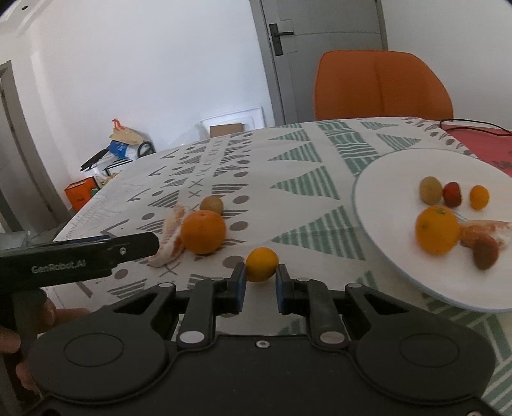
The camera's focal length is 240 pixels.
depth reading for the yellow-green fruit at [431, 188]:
19 centimetres
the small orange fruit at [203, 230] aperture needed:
4 centimetres
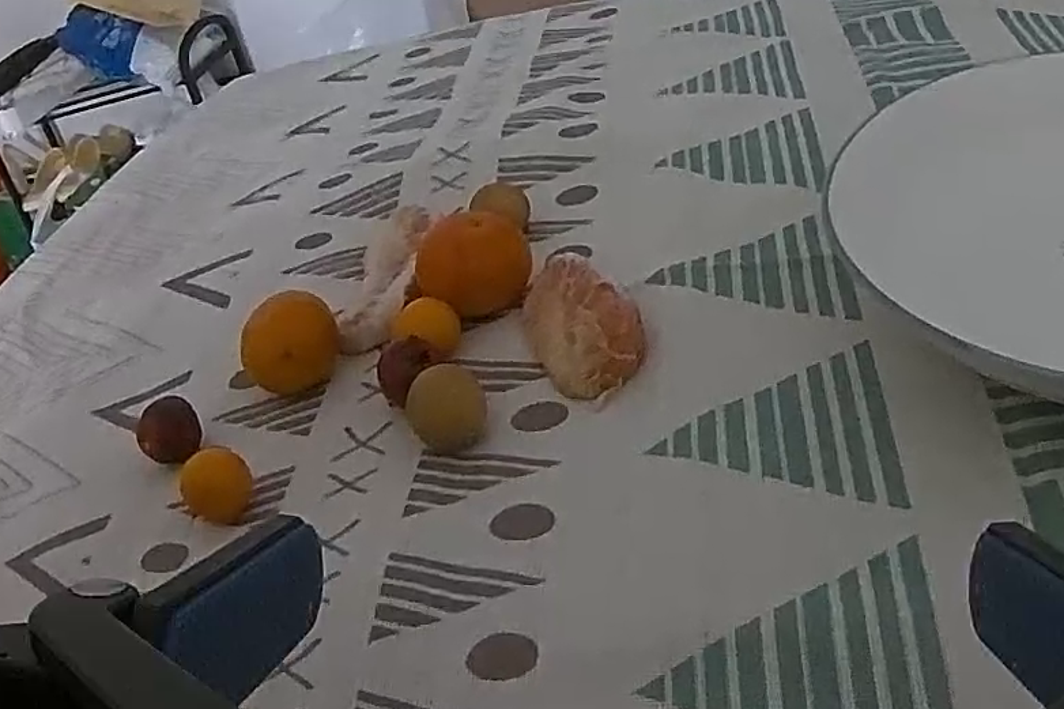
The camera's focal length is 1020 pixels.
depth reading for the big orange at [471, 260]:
37 centimetres
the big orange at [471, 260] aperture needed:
4 centimetres
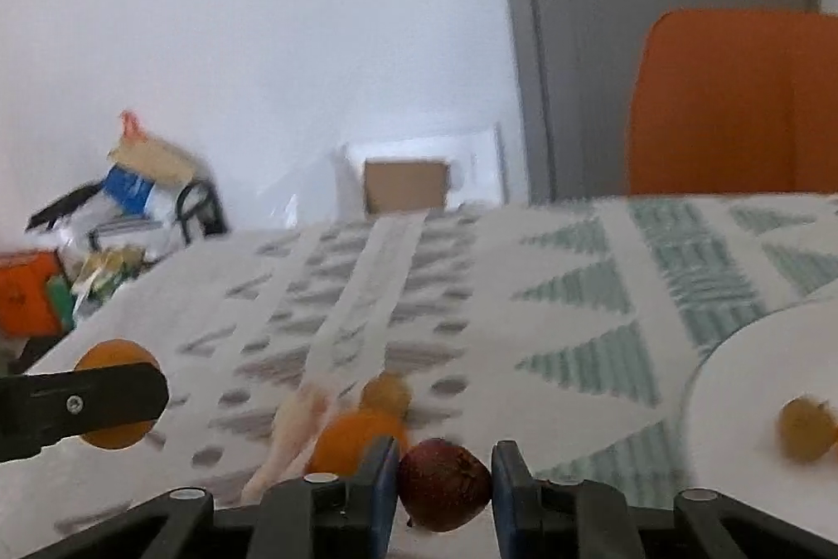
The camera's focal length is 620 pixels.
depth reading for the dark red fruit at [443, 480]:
12 centimetres
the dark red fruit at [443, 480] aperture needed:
2 centimetres
